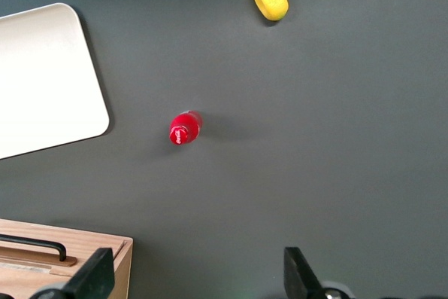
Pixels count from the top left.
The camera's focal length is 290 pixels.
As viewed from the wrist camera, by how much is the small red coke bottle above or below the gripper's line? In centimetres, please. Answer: up: 5.7 cm
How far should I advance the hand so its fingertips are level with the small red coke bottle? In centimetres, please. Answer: 30.8 cm
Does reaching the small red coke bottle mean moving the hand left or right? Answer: left
